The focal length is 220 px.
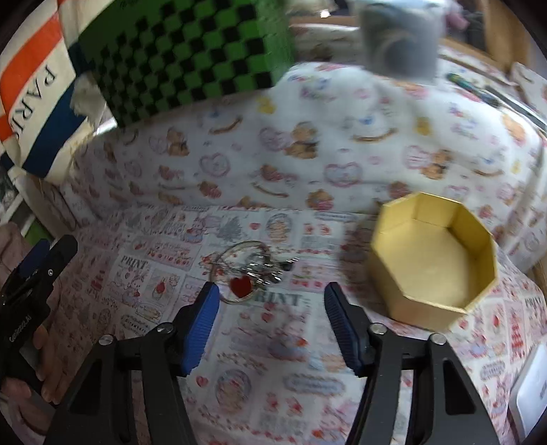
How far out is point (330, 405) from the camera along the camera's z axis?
10.7cm

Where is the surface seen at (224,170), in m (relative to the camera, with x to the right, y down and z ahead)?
(-0.052, -0.056, 0.225)

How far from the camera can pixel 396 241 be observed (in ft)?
0.622

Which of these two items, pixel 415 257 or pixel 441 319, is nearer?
pixel 441 319

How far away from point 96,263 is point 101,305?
8.5 cm

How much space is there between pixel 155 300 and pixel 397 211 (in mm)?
257

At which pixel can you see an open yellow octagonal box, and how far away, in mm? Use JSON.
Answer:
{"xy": [434, 266], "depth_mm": 159}

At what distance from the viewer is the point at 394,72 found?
124 millimetres

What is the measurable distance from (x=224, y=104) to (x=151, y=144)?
0.107 meters

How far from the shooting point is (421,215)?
0.633ft

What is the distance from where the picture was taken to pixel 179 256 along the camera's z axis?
0.222 metres

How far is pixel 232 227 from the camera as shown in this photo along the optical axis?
24.0 centimetres

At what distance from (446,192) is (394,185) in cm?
6.4

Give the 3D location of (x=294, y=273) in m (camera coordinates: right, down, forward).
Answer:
(0.019, 0.046, 0.190)

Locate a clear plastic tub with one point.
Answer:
(400, 45)

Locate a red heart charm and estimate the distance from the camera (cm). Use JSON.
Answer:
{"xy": [241, 287], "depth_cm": 18.9}

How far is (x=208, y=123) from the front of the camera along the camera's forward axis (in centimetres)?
18.2

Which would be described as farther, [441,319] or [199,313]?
[441,319]

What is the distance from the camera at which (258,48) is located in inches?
4.19

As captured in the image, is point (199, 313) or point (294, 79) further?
point (294, 79)
